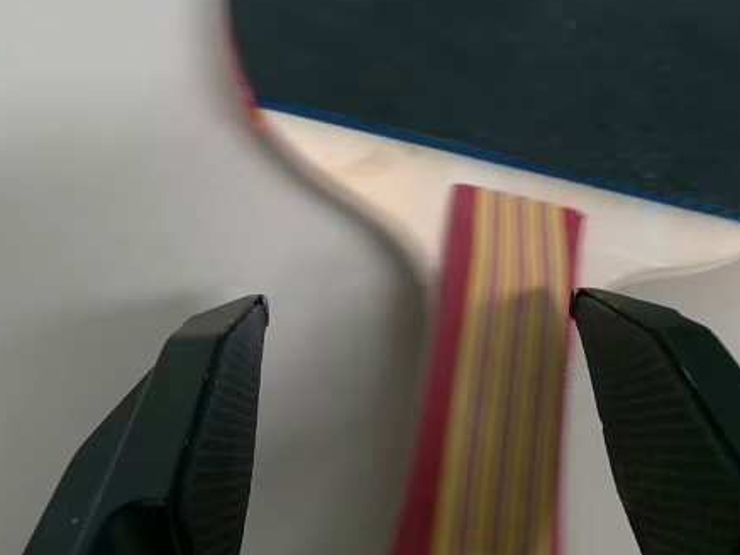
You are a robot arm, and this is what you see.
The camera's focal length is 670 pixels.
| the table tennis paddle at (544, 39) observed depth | 14.1 cm. |
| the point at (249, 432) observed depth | 8.6 cm. |
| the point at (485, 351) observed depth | 10.6 cm. |
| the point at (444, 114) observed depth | 13.1 cm. |
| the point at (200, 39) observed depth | 14.0 cm. |
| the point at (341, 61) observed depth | 13.1 cm. |
